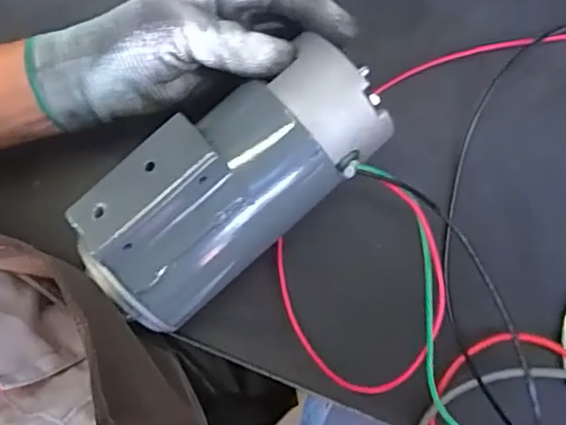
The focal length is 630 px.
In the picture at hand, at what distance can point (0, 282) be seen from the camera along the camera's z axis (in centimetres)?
27.3

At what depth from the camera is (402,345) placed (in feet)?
1.28

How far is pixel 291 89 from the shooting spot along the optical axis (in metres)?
0.33

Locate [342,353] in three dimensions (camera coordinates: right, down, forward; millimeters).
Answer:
(37, 87, 391)

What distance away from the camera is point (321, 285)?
39.9 centimetres

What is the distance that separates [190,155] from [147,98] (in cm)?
5.8

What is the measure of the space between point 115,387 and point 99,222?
0.353 ft

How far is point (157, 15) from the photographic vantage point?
324mm

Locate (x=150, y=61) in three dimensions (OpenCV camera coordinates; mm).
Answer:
(-70, -80, 330)

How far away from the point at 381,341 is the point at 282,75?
175mm

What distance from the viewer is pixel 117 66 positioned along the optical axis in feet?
1.10

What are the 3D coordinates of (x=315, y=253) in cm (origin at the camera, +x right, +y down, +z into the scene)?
(2.1, 2.6, 40.2)

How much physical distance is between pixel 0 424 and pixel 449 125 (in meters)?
0.31

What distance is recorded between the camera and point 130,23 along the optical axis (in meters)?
0.33

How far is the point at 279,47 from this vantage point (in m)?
0.34

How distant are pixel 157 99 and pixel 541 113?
0.25 meters

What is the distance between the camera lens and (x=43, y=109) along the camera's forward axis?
1.179ft
